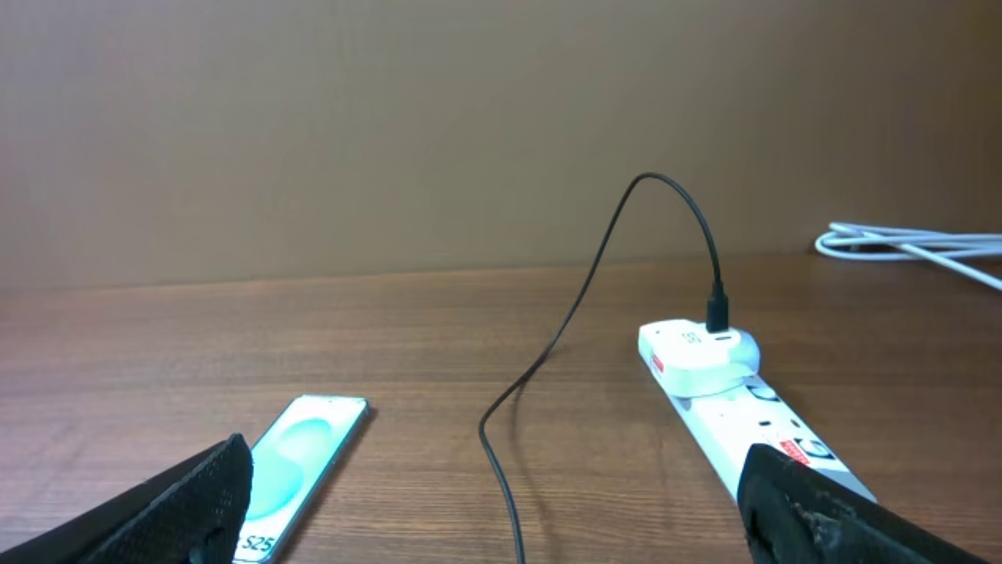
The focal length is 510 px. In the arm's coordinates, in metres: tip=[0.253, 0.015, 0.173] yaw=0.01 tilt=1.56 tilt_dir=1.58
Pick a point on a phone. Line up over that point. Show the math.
Phone: pixel (307, 436)
Where the gripper would land: below the picture
Offset right in the picture ≈ -0.159 m
Offset up in the picture ≈ 0.220 m
Picture right, in the arm's axes = (cos(yaw), sin(yaw)) = (cos(0.01), sin(0.01)) = (1.000, 0.010)
Picture up, in the arm's axes = (-sin(yaw), cos(yaw)) = (-0.010, 1.000)
Move = offset right × picture right + offset up × picture up = -0.159 × (1.000, 0.010) + 0.220 × (-0.010, 1.000) = (-0.161, 0.218) m
Goal = tip + move = (0.253, 0.015) + (-0.161, 0.218) = (0.092, 0.233) m
Distance to move = √((-0.161)² + 0.218²) = 0.271 m
Lined up before the move (within 0.02 m)? 0.271 ≥ 0.02, so no
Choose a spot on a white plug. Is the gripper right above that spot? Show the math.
White plug: pixel (700, 361)
Where the gripper would land: below the picture
Offset right in the picture ≈ 0.125 m
Offset up in the picture ≈ 0.215 m
Picture right, in the arm's axes = (cos(yaw), sin(yaw)) = (cos(0.01), sin(0.01)) = (1.000, 0.010)
Picture up, in the arm's axes = (-sin(yaw), cos(yaw)) = (-0.010, 1.000)
Move = offset right × picture right + offset up × picture up = 0.125 × (1.000, 0.010) + 0.215 × (-0.010, 1.000) = (0.123, 0.216) m
Goal = tip + move = (0.253, 0.015) + (0.123, 0.216) = (0.376, 0.231) m
Distance to move = √(0.123² + 0.216²) = 0.249 m
Lined up (within 0.02 m)? 0.249 ≥ 0.02, so no
